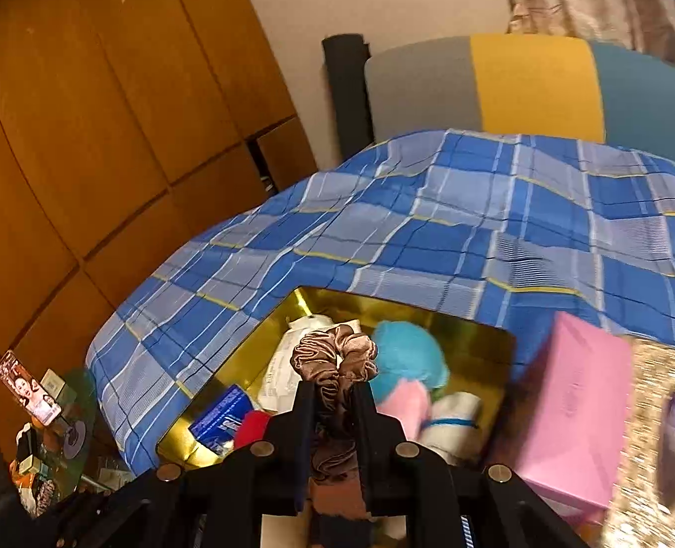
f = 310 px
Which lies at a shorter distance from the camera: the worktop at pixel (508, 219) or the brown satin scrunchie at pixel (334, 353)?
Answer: the brown satin scrunchie
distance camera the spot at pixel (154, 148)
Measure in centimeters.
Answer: around 81.9 centimetres
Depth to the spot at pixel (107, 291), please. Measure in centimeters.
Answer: around 73.3 centimetres
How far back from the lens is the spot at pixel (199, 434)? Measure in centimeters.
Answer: around 24.6 centimetres
